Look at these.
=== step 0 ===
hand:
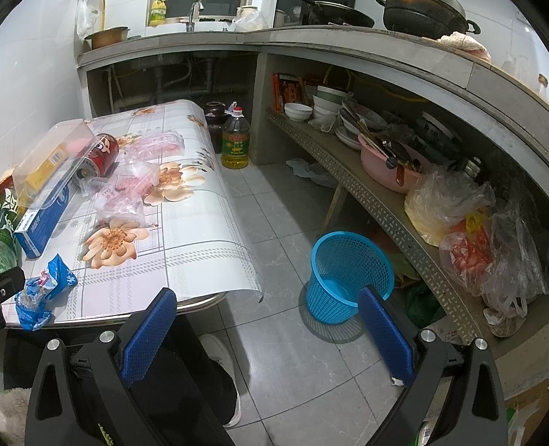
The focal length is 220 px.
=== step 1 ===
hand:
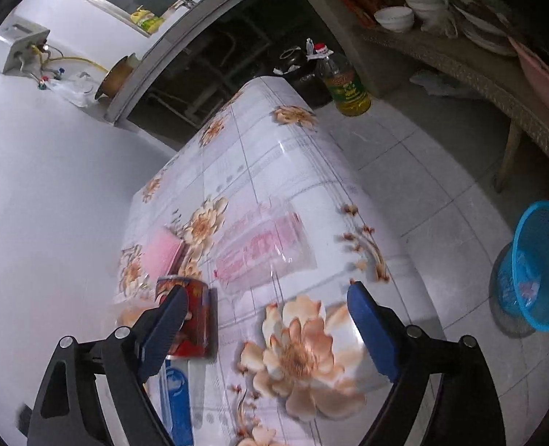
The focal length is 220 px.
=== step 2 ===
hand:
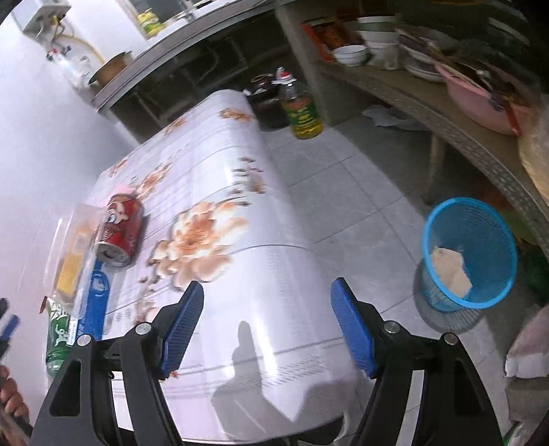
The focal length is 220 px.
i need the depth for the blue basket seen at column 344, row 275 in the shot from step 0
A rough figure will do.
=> 761 mm
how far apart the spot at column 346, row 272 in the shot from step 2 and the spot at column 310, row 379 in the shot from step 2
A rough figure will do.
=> 546 mm
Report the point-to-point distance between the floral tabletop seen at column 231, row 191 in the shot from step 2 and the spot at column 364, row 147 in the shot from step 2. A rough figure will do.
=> 831 mm
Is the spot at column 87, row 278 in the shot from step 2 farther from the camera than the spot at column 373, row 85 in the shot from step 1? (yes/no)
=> no
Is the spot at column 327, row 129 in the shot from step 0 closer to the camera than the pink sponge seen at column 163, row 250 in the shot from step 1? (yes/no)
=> no
